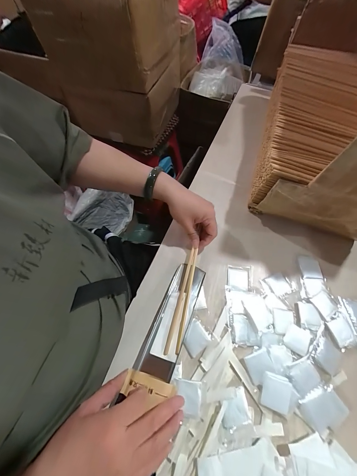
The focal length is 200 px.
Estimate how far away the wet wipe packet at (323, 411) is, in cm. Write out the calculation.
Endpoints: (308, 393), (336, 429)
Physical size ≈ 6.8 cm
Size in pixels = √((336 − 308)² + (429 − 393)²) = 46 px
Depth = focal length × physical size ÷ size in pixels = 200 × 6.8 ÷ 46 = 29.6 cm
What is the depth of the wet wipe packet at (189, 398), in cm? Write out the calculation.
Endpoints: (187, 379), (190, 418)
Physical size ≈ 5.6 cm
Size in pixels = √((190 − 187)² + (418 − 379)²) = 39 px
Depth = focal length × physical size ÷ size in pixels = 200 × 5.6 ÷ 39 = 28.7 cm
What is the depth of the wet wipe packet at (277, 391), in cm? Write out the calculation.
Endpoints: (266, 371), (285, 416)
Physical size ≈ 7.3 cm
Size in pixels = √((285 − 266)² + (416 − 371)²) = 49 px
Depth = focal length × physical size ÷ size in pixels = 200 × 7.3 ÷ 49 = 29.8 cm
